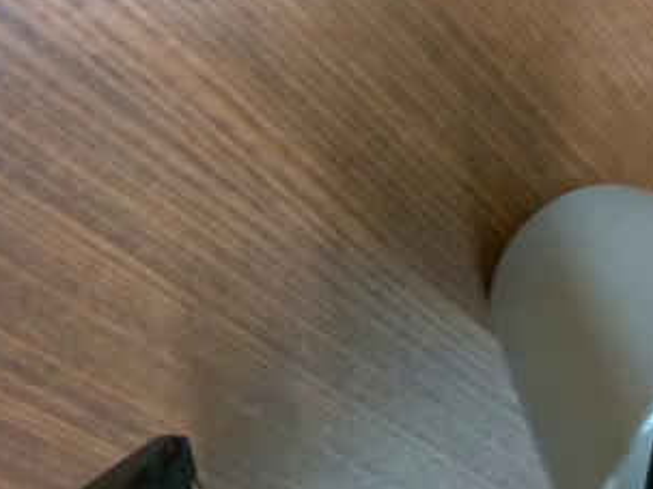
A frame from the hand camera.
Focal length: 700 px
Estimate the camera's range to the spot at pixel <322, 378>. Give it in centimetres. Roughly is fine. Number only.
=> 19
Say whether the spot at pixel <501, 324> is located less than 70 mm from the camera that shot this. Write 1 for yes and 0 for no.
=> 0
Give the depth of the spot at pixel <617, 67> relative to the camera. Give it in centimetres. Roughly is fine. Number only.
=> 16
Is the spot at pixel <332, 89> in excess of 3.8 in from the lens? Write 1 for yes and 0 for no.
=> 1
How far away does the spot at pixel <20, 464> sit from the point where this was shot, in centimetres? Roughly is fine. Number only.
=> 19
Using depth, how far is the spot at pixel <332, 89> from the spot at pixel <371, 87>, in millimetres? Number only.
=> 9
